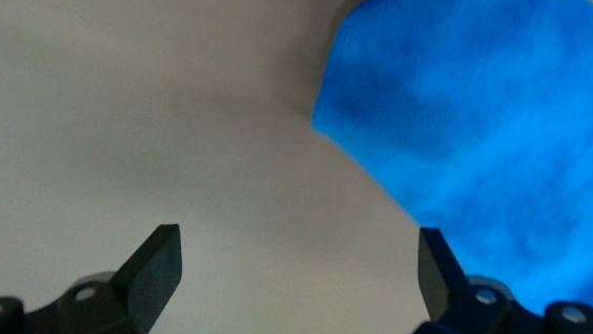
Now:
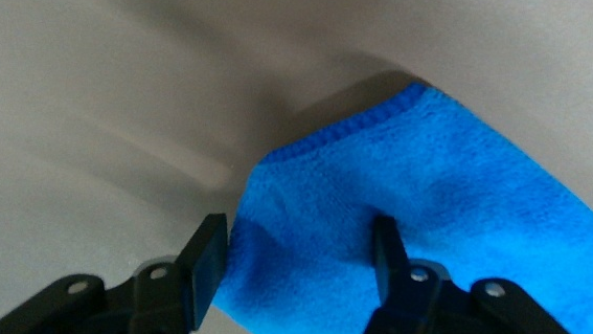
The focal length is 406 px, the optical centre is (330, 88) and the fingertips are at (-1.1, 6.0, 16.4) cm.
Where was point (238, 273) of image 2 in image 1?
[334, 100]
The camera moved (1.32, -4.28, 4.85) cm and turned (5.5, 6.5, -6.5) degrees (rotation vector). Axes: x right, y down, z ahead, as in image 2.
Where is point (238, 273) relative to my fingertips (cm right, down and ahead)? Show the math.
Match in image 1: (334, 100)
Lens distortion: small
Without the rotation = (334, 100) rotated by (-5.5, -6.5, 6.5) degrees = (284, 137)
Disparity in y = 137 - 273 = -136 px
Pixels from centre = 137 - 88 = 49 px
Depth = (focal length × move down - pixels from centre × move ahead) / disparity = (406 × (-4.28) - 49 × 4.85) / (-136) = (-1737.68 - 237.65) / (-136) = -1975.33 / (-136) = 14.5 cm
Right of the camera = (x - centre x) × depth / focal length = (238 - 330) × 14.5 / 406 = -3.3 cm
Down from the camera = (y - centre y) × depth / focal length = (273 - 88) × 14.5 / 406 = 6.6 cm
From the fingertips = (right, down, depth) - fingertips = (-3.3, 6.6, 14.5) - (-1.1, 6.0, 16.4) = (-2.2, 0.6, -1.9) cm
If I closed now, would that point be between the fingertips? maybe
